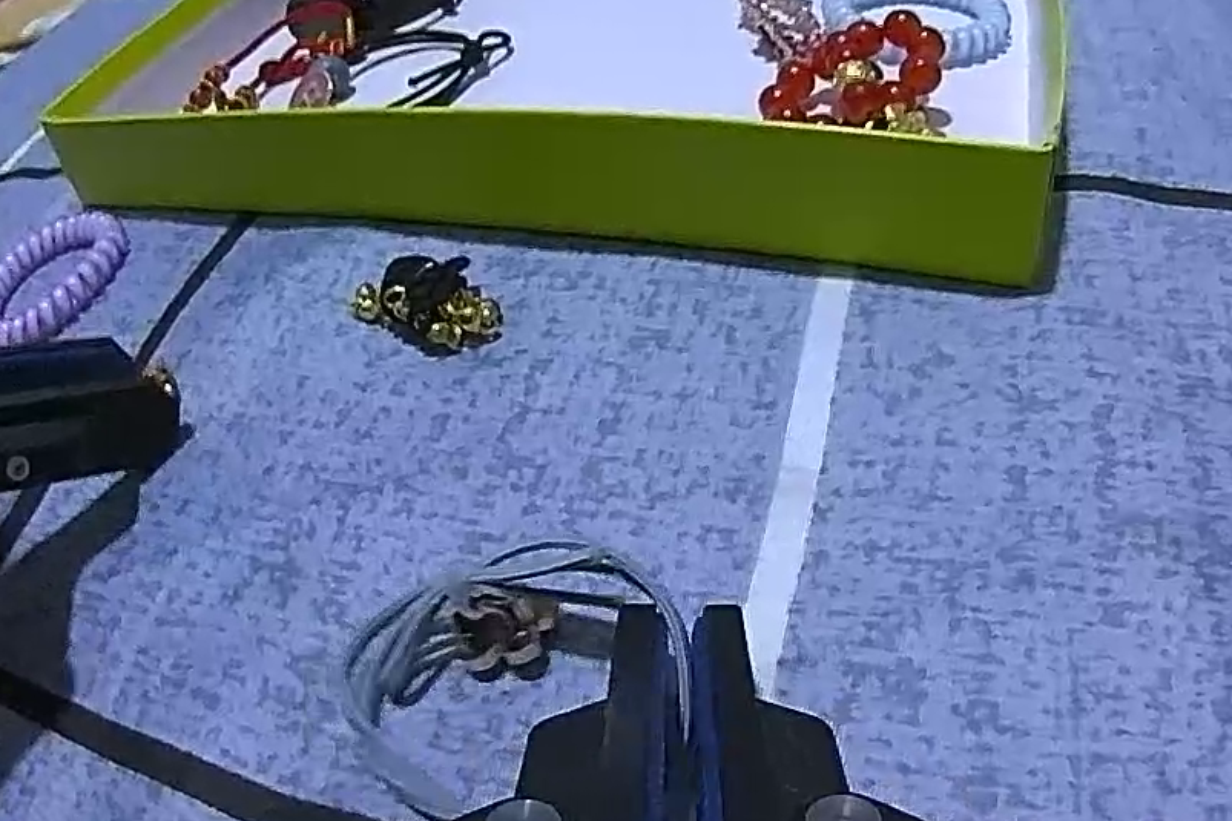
If this photo were rotated 180 degrees, would the black-and-gold bell charm end up left of centre? no
After exchanging the two side halves of this picture, would the right half contain the black-and-gold bell charm? yes
